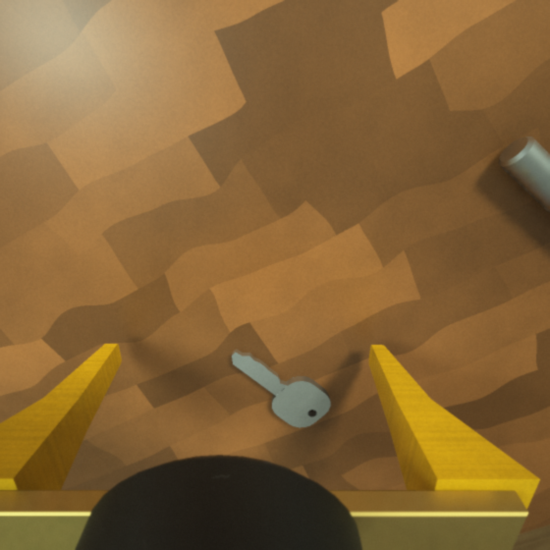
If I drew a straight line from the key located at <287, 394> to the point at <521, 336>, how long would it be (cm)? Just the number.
9.8

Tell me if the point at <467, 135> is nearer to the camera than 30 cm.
yes

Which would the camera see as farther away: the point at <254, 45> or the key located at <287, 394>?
key located at <287, 394>

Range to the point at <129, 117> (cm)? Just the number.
12.4

